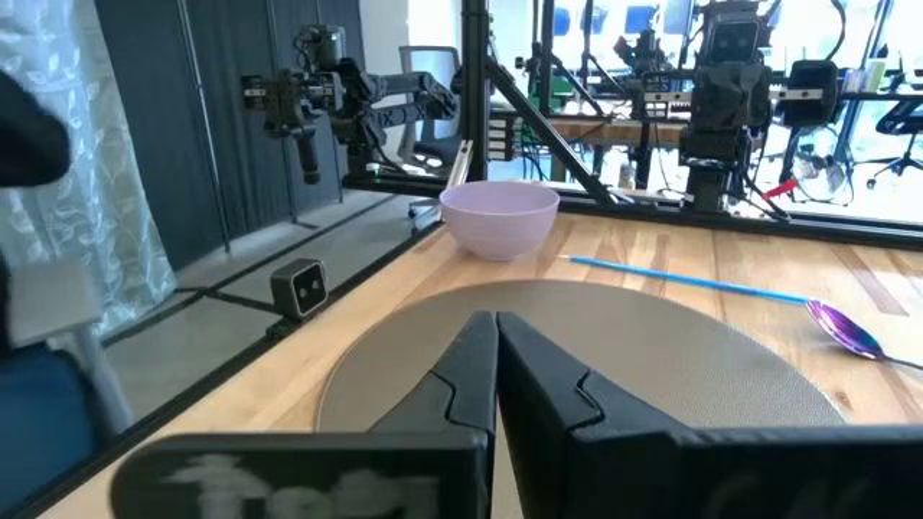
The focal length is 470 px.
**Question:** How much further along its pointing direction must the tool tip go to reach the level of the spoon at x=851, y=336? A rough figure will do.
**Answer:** 10 inches.

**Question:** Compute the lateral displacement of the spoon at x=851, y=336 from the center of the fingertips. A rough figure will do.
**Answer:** 13 inches to the right.

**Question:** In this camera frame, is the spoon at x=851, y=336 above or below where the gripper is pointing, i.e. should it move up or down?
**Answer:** Down.

